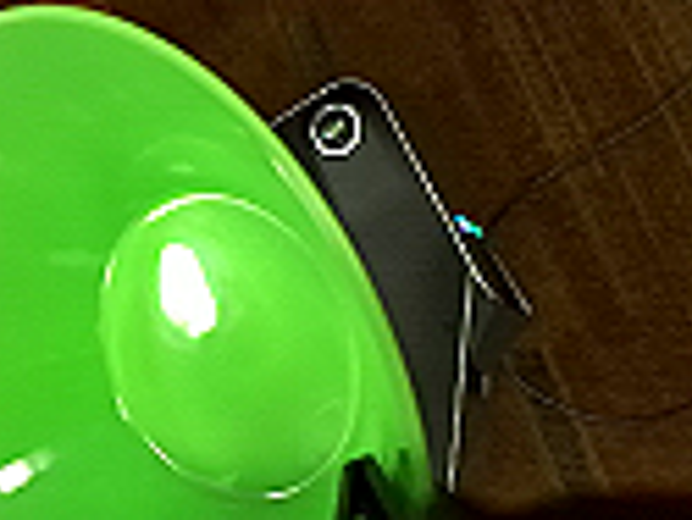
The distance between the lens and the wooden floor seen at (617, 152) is 71.3 cm.
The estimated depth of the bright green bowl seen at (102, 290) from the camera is 18.5 cm.
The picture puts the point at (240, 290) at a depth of 17.1 cm.
